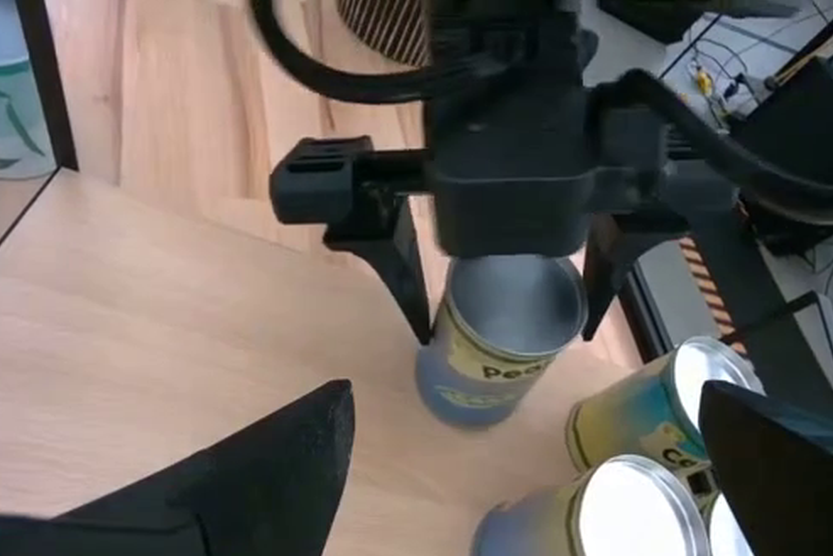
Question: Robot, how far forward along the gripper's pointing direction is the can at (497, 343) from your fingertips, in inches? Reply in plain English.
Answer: The axial distance from the jaws to the can at (497, 343) is 4.9 inches.

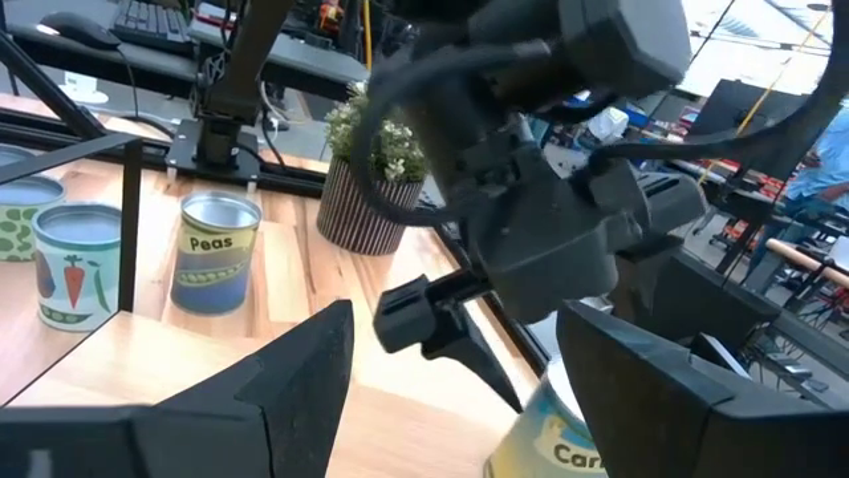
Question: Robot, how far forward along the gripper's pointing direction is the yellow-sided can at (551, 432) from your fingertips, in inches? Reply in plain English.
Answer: The axial distance from the jaws to the yellow-sided can at (551, 432) is 4.1 inches.

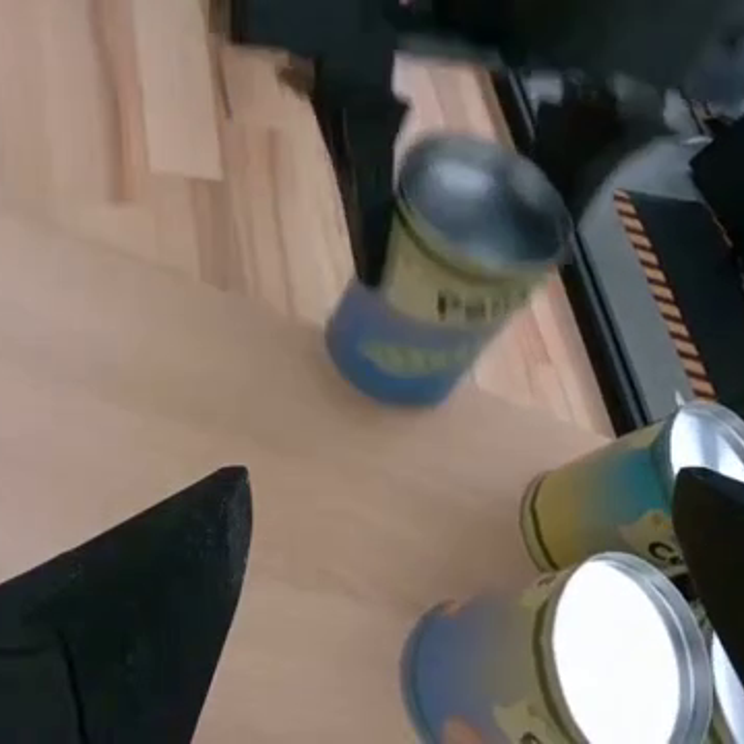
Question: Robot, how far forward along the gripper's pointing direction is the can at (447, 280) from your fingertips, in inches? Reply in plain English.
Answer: The axial distance from the jaws to the can at (447, 280) is 5.9 inches.

